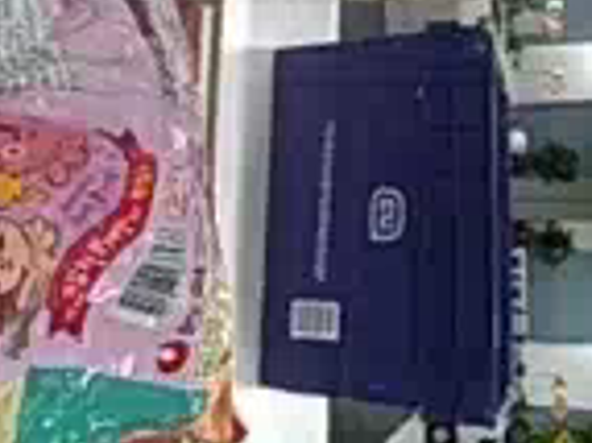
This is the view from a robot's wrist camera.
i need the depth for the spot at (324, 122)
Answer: about 129 cm
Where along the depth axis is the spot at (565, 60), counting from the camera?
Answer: about 903 cm
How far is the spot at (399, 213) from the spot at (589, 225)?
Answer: about 887 cm
